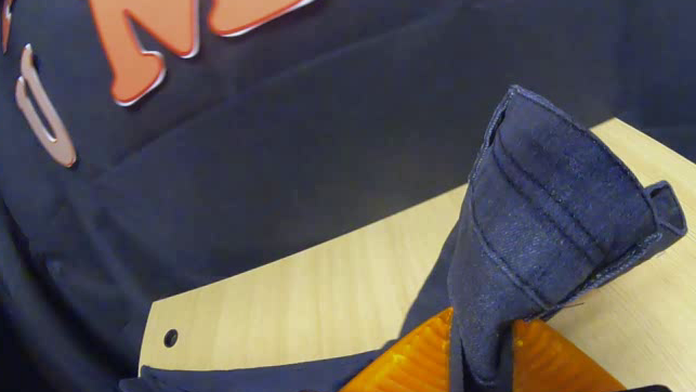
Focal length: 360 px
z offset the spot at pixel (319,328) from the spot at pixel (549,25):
101 mm
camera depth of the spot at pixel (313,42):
326 mm
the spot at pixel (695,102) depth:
302 mm
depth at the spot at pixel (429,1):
288 mm
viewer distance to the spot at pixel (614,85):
322 mm
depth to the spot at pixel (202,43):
328 mm
